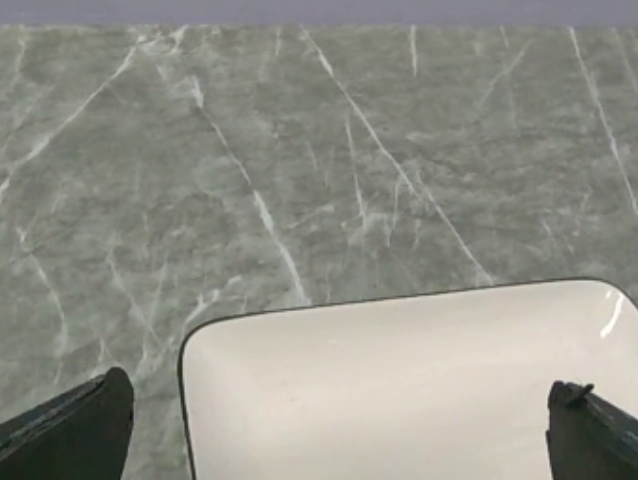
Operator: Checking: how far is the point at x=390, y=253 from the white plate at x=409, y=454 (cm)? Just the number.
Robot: 13.4
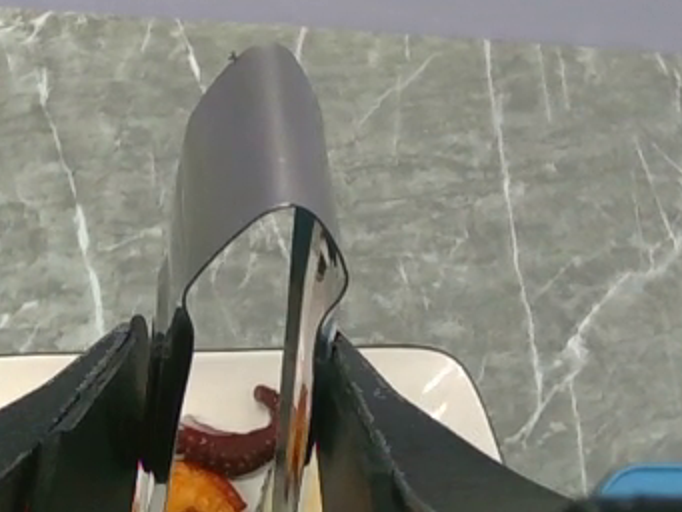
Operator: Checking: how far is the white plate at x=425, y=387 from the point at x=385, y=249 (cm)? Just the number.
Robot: 10.4
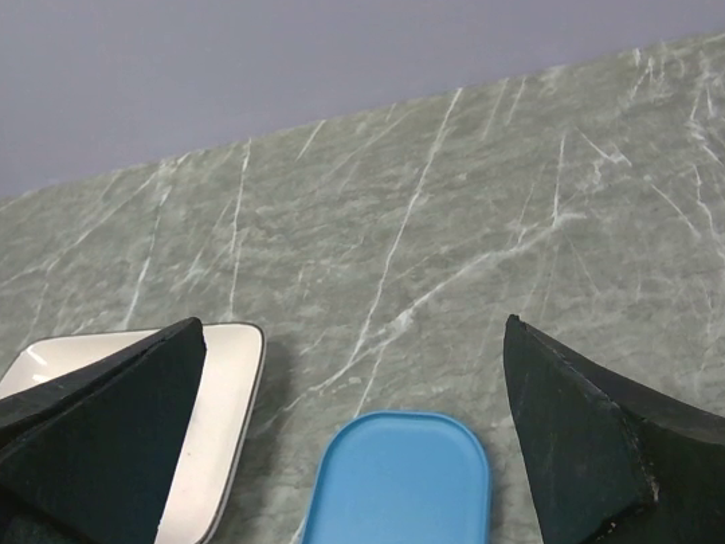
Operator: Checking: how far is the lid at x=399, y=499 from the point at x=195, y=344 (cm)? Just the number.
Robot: 19.6
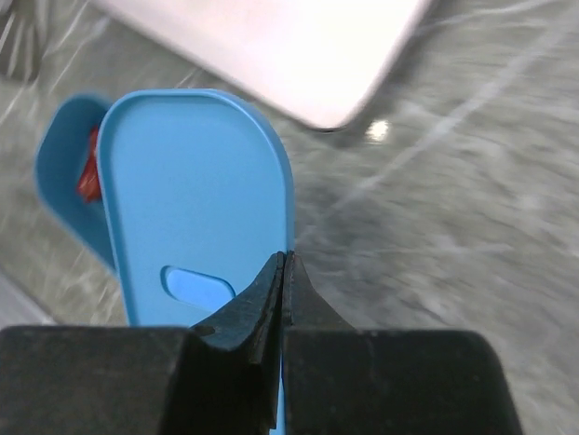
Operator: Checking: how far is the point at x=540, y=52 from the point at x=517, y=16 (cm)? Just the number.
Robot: 2.6
